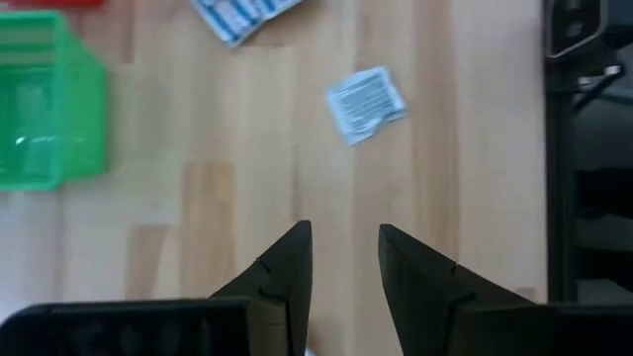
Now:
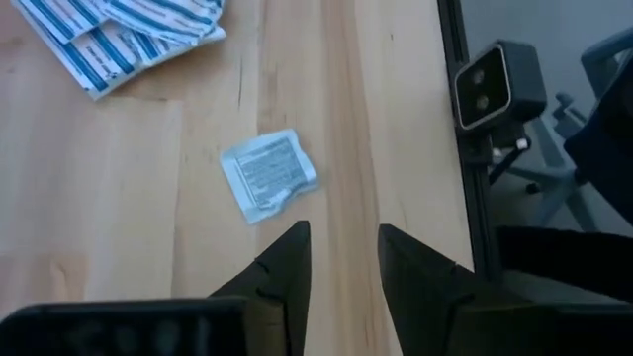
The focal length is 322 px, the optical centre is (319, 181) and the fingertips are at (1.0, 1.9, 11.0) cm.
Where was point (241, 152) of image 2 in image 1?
[342, 87]
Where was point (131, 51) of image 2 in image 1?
[254, 7]
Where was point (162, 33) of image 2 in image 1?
out of view
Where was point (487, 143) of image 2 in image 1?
[574, 72]
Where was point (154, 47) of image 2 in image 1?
[272, 2]
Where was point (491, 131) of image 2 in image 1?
[580, 59]
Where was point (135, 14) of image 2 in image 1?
out of view
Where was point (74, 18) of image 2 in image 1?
out of view
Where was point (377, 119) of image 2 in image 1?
[463, 53]
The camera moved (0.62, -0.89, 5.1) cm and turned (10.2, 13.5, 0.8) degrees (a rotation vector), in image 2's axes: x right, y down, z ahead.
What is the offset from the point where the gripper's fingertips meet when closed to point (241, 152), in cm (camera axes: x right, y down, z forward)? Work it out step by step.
Match in image 1: (342, 87)
Lens distortion: small
With the camera's turn undone = (342, 87) rotated by (-10.2, -13.5, -0.8) degrees = (265, 147)
Shift in x = 265 - 241 = 24 px
Pixels from centre = 265 - 319 = -54 px
Depth = (focal length * move right - pixels from centre * move ahead) / shift = (322 * 0.62 - (-54) * 5.1) / 24 = (199.64 - (-275.4)) / 24 = 475.04 / 24 = 19.8 cm
Right of the camera = (x - centre x) * depth / focal length = (241 - 319) * 19.8 / 322 = -4.8 cm
Down from the camera = (y - centre y) * depth / focal length = (152 - 181) * 19.8 / 322 = -1.8 cm
From the fingertips = (right, down, depth) - fingertips = (-4.8, -1.8, 19.8) - (1.0, 1.9, 11.0) = (-5.8, -3.7, 8.8) cm
Would closing now pinch that exact spot? no
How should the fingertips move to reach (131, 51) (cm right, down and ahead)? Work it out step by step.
Match in image 1: (254, 7)
Lens distortion: small
With the camera's turn undone = (254, 7) rotated by (-10.2, -13.5, -0.8) degrees = (176, 67)
Shift in x = 176 - 131 = 45 px
Pixels from centre = 176 - 319 = -143 px
Depth = (focal length * move right - pixels from centre * move ahead) / shift = (322 * 0.62 - (-143) * 5.1) / 45 = (199.64 - (-729.3)) / 45 = 928.94 / 45 = 20.6 cm
Right of the camera ≈ -12.2 cm
Down from the camera ≈ -8.4 cm
From the fingertips = (right, down, depth) - fingertips = (-12.2, -8.4, 20.6) - (1.0, 1.9, 11.0) = (-13.2, -10.3, 9.6) cm
Would closing now pinch that exact spot? no
